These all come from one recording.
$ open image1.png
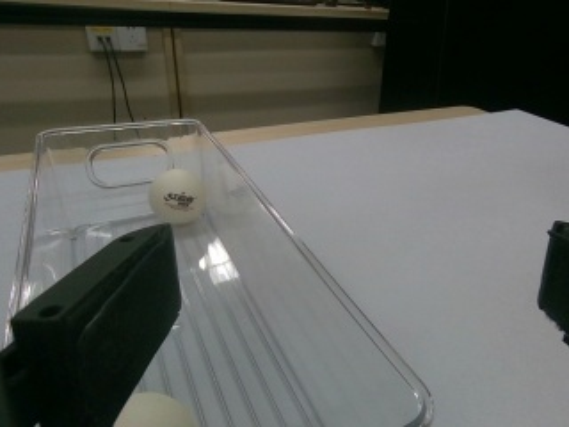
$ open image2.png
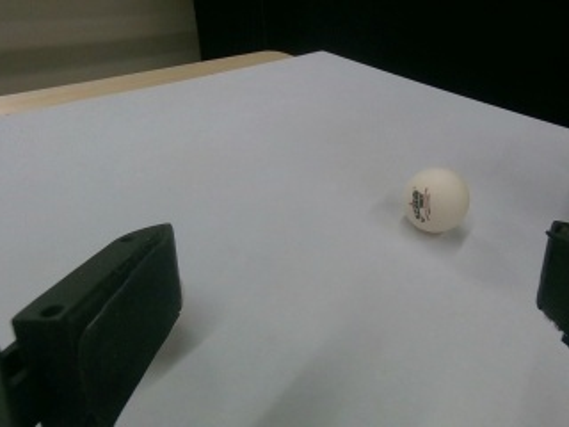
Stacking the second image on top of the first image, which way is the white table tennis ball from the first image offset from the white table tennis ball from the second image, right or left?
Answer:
left
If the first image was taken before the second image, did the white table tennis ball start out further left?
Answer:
yes
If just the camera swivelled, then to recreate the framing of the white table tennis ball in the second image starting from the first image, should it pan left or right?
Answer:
left
